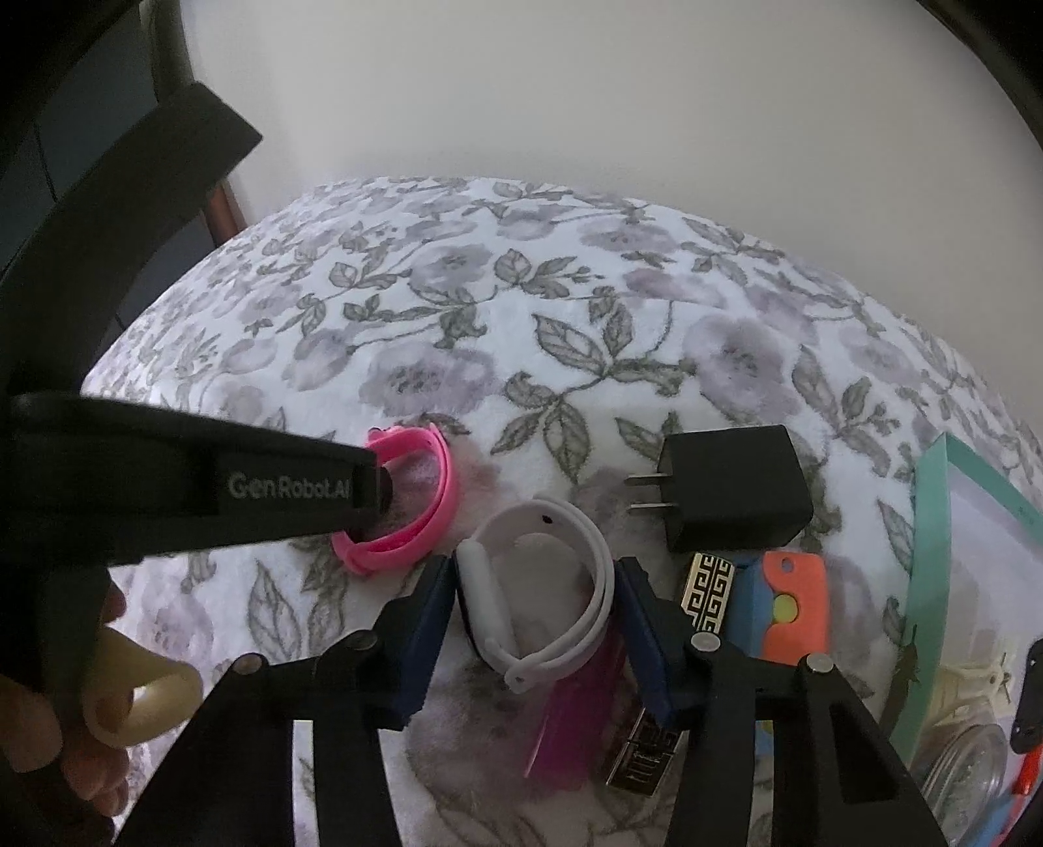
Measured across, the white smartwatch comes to 45 mm.
